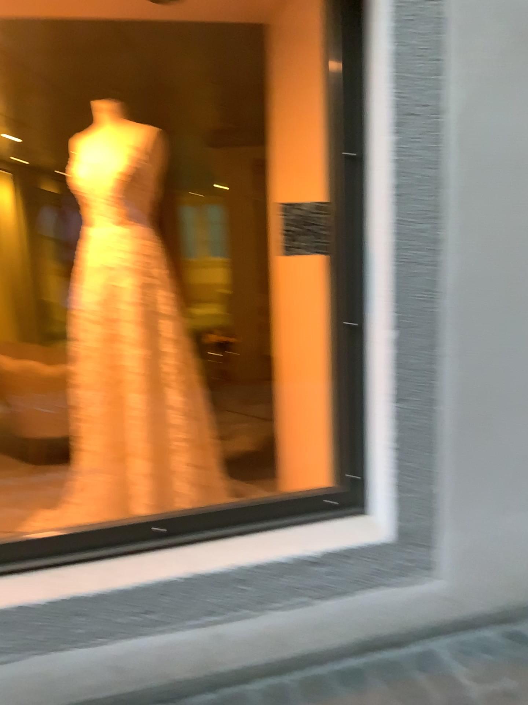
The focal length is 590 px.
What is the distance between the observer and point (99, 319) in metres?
2.21

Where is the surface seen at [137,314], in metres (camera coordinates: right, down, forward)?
(-0.48, -0.12, 2.26)

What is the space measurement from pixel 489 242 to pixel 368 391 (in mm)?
545

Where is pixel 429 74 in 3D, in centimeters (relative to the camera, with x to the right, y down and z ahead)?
(43, -71, 154)

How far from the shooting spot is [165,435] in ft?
7.70

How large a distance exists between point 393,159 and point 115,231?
3.62 ft

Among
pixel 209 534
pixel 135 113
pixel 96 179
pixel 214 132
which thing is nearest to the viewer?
pixel 209 534

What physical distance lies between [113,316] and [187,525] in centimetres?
89

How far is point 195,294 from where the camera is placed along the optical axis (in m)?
4.68

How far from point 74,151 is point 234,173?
8.44ft

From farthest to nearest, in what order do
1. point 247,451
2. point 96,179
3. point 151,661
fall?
point 247,451 > point 96,179 > point 151,661

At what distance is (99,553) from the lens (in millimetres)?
1629

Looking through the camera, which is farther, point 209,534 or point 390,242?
point 209,534

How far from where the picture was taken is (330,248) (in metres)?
1.73

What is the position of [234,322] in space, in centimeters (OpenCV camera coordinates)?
(-24, -18, 476)

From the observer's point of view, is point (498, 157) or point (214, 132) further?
point (214, 132)

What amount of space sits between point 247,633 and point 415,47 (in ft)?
5.39

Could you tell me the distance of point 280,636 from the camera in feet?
5.51

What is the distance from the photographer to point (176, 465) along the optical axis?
239 cm

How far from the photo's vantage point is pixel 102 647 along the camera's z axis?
1537mm

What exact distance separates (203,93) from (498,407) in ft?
11.4

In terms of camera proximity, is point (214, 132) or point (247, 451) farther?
point (214, 132)

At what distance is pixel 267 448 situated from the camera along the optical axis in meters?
3.58
